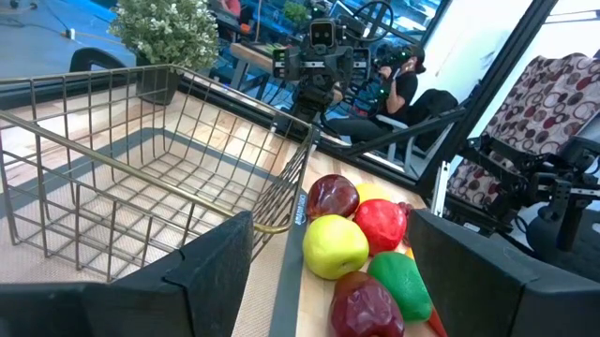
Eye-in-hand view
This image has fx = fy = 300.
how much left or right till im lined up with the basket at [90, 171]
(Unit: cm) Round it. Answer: For the basket at [90, 171]: 25 cm left.
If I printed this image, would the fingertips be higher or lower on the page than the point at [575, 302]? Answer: The fingertips are higher in the image.
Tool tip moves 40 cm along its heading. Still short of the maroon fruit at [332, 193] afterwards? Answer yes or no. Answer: no
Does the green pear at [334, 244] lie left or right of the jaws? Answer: Should be right.
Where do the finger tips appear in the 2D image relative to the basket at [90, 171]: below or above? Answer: The finger tips appear below the basket at [90, 171] in the 2D image.
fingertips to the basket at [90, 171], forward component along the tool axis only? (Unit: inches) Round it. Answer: Still 9 in.
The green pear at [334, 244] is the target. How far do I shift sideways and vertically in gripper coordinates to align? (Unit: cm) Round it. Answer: You'd move 2 cm right and 13 cm down.
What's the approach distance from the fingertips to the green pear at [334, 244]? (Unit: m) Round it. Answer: 0.18 m in the pointing direction.
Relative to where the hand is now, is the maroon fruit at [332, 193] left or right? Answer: Pretty sure it's right.
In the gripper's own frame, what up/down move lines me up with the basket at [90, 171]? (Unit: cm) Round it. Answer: The gripper should go 6 cm down.
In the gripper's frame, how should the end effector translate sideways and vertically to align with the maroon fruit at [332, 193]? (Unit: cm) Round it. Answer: It's 3 cm right and 12 cm down.
